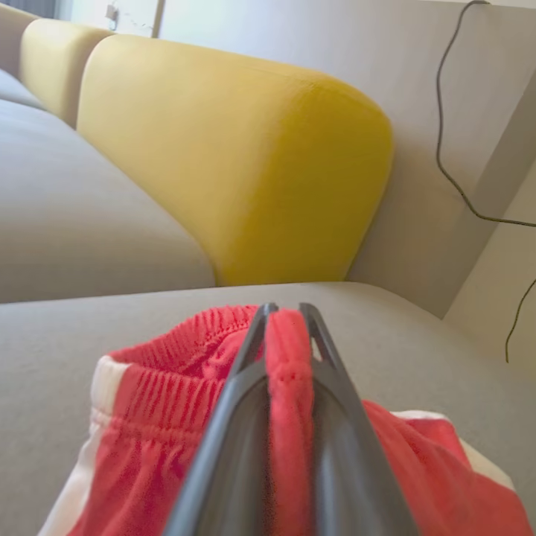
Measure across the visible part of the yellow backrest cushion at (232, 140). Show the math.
True size ≈ 39.1 cm
Edge pixels: (209, 255), (250, 57)
Apparent size = sqrt((250 - 209)^2 + (255 - 57)^2) = 202 px
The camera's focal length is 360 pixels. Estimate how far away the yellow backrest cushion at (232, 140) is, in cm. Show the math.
Depth = focal length * true size / apparent size = 360 * 39.1 / 202 = 69.7 cm
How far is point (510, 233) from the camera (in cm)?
82.5
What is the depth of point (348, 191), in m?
0.699
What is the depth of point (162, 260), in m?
0.587
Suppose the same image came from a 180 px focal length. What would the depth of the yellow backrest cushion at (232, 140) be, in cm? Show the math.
Depth = focal length * true size / apparent size = 180 * 39.1 / 202 = 34.8 cm
